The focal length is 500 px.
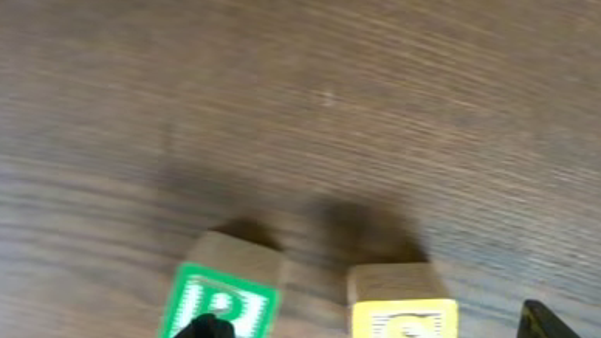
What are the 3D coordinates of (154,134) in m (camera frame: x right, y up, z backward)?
(-0.049, 0.012, -0.176)

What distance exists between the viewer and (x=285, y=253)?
18.1 centimetres

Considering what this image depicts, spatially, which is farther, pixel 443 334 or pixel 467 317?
pixel 467 317

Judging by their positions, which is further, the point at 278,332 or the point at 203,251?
the point at 278,332

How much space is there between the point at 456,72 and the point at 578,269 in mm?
87

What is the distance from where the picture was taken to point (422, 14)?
16.4 centimetres

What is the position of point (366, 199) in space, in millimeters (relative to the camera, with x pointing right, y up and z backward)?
(24, -11, -176)

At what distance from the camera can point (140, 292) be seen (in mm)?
186

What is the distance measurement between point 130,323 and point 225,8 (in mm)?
115

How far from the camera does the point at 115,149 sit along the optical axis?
17.7 cm

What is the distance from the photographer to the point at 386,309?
15.0 centimetres

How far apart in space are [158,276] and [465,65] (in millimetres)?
130

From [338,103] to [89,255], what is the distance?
0.10 meters

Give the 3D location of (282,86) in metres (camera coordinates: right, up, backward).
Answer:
(-0.005, 0.028, -0.171)

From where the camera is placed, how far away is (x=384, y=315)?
5.93 inches

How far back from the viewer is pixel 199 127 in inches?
6.88

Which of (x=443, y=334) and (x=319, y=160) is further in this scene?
(x=319, y=160)

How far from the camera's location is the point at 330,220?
17.8 cm

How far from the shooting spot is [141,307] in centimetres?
18.7

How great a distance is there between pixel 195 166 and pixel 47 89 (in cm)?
5.4

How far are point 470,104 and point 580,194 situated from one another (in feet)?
0.17
